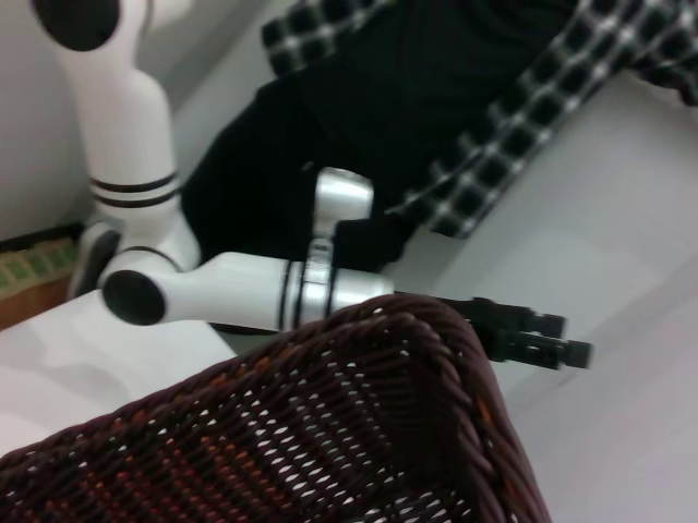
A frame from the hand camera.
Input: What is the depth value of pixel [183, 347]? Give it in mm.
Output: 755 millimeters
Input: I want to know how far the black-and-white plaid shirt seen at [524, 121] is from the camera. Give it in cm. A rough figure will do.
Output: 127 centimeters
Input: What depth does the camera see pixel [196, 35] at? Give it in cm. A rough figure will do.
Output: 150 centimeters
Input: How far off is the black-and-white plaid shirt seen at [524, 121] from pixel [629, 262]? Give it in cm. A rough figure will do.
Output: 41 centimeters
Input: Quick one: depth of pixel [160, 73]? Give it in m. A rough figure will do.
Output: 1.53 meters
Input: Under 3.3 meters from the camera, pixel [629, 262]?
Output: yes
